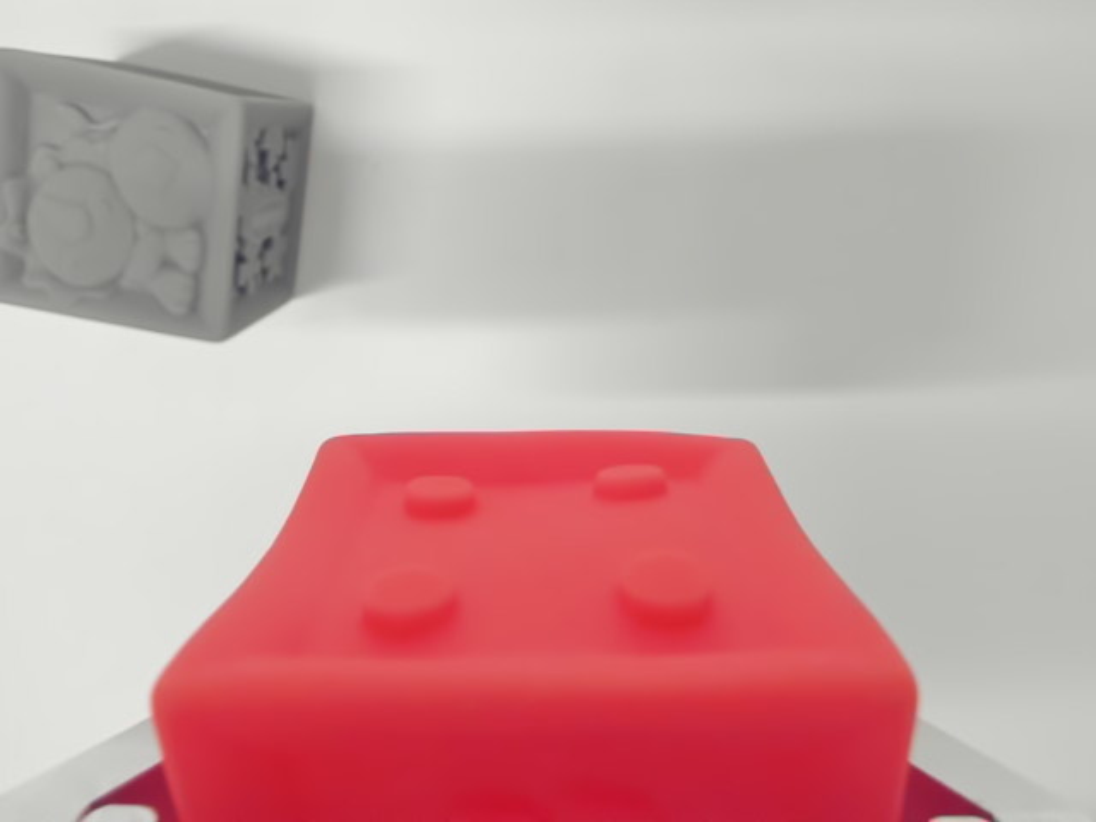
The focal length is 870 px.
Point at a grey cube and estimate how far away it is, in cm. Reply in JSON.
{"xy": [154, 184], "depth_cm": 18.7}
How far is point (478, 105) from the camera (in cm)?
22.9
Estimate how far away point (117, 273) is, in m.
0.193
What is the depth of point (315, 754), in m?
0.066
